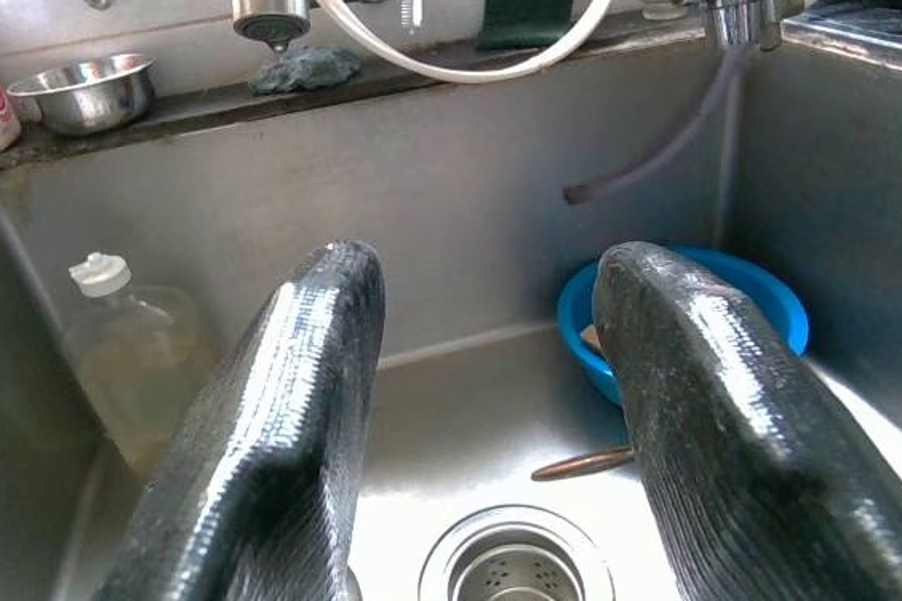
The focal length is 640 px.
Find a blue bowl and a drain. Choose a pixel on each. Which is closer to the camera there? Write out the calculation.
Blue bowl: pixel (776, 299), depth: about 45.3 cm
Drain: pixel (509, 555), depth: about 37.4 cm
Depths: 37.4 < 45.3
Closer to the camera: drain
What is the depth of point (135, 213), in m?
0.413
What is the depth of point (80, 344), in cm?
39.7
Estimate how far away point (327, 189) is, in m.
0.439
